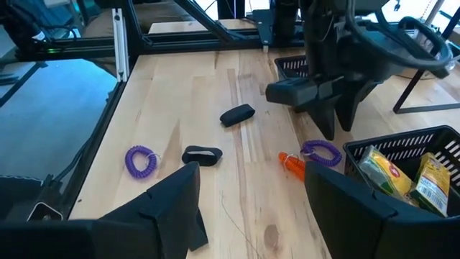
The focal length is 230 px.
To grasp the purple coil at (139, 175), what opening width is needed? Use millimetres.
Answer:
45 mm
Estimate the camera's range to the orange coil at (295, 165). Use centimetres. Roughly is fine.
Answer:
32 cm
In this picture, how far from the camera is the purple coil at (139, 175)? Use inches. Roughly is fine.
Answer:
13 in
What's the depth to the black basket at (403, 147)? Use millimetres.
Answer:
313 mm
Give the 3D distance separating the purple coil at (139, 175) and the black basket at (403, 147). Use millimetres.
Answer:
362 mm
